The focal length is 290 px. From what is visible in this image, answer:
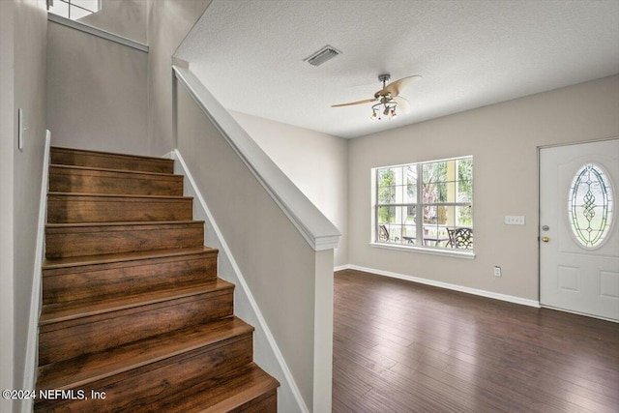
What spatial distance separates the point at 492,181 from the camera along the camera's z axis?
3.99m

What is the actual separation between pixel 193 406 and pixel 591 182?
14.3 feet

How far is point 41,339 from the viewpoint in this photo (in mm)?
1201

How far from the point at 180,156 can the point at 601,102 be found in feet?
14.9

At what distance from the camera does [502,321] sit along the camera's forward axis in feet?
10.2

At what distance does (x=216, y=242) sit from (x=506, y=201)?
3.79m

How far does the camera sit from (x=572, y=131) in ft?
11.1

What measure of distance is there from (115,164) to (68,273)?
1.35 m

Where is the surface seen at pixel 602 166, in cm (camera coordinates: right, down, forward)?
(325, -44, 319)

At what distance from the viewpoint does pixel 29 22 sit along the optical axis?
1.28 m

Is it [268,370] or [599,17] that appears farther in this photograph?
[599,17]

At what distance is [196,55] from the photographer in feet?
9.14

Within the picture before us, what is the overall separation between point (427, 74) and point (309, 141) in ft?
8.34

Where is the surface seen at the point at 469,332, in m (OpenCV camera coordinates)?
(1.58, 1.24, 2.83)

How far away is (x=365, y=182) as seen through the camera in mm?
5645

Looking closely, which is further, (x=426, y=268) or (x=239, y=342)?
(x=426, y=268)

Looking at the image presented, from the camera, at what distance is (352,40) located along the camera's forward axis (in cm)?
248

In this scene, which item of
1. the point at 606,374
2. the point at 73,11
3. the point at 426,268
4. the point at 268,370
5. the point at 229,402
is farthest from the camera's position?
the point at 426,268

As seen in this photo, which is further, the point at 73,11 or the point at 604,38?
the point at 73,11

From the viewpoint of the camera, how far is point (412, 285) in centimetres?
454

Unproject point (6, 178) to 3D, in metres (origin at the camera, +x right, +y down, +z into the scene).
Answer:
(-0.82, -0.08, 0.78)

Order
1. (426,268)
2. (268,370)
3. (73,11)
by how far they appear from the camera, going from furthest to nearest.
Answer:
(426,268)
(73,11)
(268,370)

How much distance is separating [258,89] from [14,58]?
2.80 m
